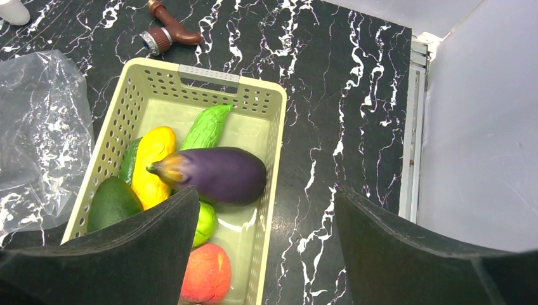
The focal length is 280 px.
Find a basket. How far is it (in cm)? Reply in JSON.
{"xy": [153, 101], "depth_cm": 41.7}
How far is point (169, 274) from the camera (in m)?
0.10
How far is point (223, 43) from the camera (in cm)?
47.5
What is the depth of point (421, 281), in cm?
6.3
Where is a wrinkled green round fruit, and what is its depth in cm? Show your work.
Location: (206, 227)
Endpoints: (203, 243), (210, 204)
Span in pixels = √((210 - 203)² + (243 - 204)²) = 40 px
Actual span ≈ 4.6 cm
Distance = focal length × actual span / span in pixels = 280 × 4.6 / 40 = 32.2 cm
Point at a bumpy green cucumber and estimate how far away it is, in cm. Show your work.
Location: (202, 138)
Endpoints: (194, 121), (220, 135)
Span in pixels = √((220 - 194)² + (135 - 121)²) = 30 px
Actual span ≈ 4.0 cm
Distance = focal length × actual span / span in pixels = 280 × 4.0 / 30 = 37.3 cm
